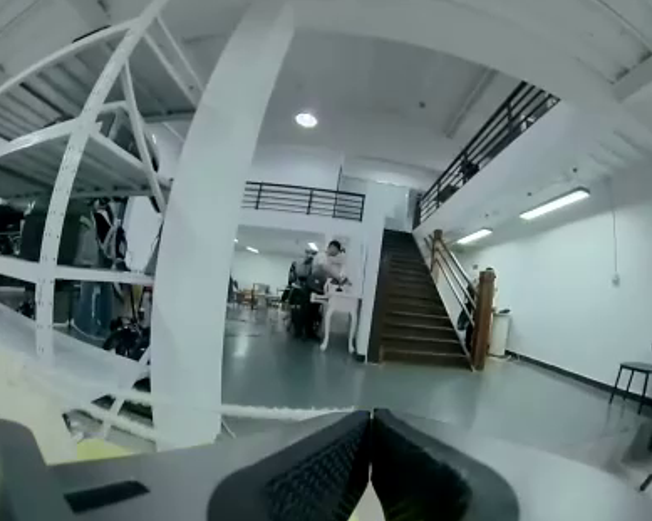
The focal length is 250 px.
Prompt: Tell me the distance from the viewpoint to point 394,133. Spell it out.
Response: six hundred nine centimetres

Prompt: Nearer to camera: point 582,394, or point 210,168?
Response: point 210,168

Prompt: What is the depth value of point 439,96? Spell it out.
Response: four hundred ninety-two centimetres

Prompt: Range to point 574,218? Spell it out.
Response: two hundred fifty-two centimetres

